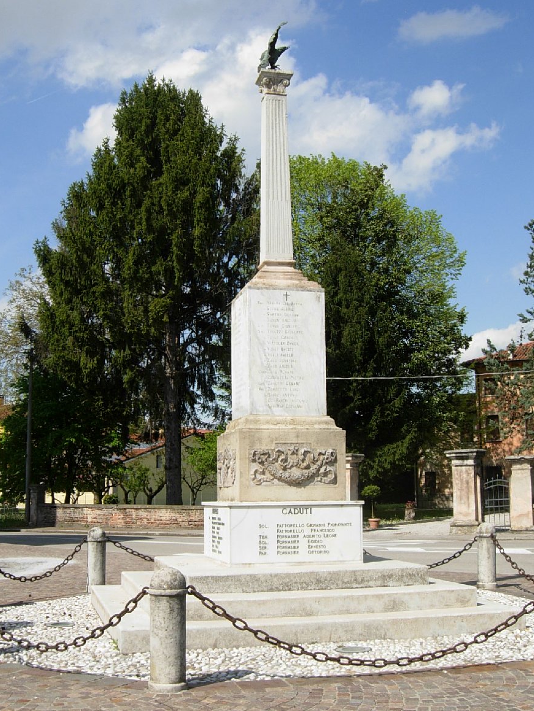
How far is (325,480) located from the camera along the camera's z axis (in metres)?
9.89

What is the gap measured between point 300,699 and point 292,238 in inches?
246

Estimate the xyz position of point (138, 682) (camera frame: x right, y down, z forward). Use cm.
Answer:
(-104, 265, 663)

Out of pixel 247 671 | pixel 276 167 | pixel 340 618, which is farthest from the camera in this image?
pixel 276 167

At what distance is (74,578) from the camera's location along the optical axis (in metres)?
14.0

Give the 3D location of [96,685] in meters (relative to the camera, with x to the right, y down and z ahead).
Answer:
(-1.37, 2.65, 6.59)

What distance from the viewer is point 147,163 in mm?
31470

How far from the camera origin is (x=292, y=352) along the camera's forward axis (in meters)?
10.3

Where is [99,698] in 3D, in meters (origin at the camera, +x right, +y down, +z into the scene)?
(-1.27, 2.59, 6.19)

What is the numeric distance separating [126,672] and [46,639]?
6.28 ft

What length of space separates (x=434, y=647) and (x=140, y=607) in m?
3.26

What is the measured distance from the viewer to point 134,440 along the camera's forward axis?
3674 cm

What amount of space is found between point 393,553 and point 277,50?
1178 cm

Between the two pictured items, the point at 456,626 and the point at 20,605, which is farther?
the point at 20,605

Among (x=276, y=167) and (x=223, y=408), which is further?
(x=223, y=408)

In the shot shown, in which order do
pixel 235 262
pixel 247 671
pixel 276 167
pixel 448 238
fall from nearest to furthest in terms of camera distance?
pixel 247 671
pixel 276 167
pixel 235 262
pixel 448 238

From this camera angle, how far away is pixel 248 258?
32926mm

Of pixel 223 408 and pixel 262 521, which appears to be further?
pixel 223 408

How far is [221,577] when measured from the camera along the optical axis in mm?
8755

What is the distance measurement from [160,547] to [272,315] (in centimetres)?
1260

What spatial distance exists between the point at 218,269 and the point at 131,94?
8.63 meters

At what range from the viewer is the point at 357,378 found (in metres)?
33.0

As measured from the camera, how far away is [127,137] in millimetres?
32417
